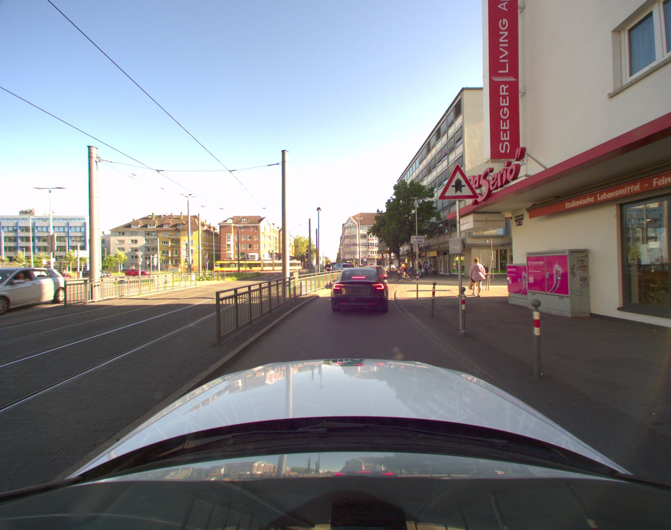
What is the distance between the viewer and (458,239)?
28374 millimetres

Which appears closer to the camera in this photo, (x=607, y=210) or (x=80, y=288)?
(x=607, y=210)

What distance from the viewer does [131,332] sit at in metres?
5.41

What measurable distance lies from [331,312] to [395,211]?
23092mm

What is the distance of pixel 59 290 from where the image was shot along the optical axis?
1063 centimetres

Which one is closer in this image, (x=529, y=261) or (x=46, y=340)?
(x=46, y=340)

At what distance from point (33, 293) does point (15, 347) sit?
7396 mm

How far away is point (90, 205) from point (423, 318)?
13644mm

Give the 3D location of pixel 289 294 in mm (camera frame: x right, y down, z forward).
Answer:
(-1896, 1141, 9290)

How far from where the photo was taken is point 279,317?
263 inches

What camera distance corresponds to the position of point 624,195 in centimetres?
554

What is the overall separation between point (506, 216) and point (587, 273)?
4.62 meters

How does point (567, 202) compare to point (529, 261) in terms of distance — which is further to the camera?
point (529, 261)

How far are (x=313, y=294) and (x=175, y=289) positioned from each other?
32.6 feet

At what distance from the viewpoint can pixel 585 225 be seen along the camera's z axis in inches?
254

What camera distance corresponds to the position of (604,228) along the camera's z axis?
6.00 meters

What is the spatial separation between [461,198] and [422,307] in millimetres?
4348

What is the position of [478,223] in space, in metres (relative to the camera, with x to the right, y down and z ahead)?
(5.11, -1.47, 9.26)

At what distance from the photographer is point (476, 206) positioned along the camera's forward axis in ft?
28.4

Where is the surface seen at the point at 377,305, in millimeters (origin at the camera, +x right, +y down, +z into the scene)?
(1087, 1227, 7425)

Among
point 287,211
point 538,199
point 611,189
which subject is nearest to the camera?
point 611,189

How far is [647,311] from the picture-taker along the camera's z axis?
517 cm

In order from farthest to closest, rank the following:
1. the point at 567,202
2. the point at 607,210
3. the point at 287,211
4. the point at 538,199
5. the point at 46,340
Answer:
the point at 287,211 > the point at 538,199 > the point at 567,202 > the point at 607,210 > the point at 46,340
